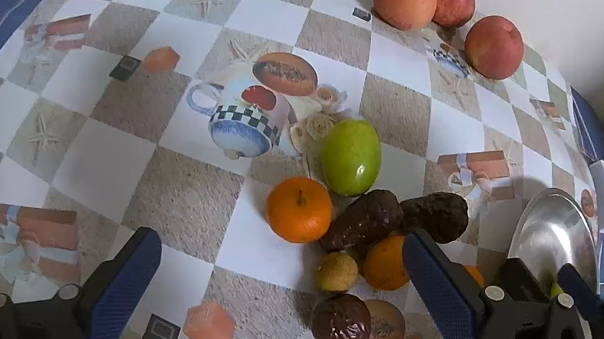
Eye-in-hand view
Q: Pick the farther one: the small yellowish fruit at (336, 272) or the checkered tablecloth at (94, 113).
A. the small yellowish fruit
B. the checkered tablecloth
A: B. the checkered tablecloth
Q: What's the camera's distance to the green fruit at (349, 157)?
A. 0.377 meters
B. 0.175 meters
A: B. 0.175 meters
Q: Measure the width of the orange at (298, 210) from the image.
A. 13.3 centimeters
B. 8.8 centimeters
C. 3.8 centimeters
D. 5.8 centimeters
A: C. 3.8 centimeters
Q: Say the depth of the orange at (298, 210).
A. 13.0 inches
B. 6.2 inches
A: B. 6.2 inches
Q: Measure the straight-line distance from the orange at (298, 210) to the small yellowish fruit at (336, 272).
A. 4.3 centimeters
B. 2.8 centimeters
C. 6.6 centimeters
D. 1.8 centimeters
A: A. 4.3 centimeters
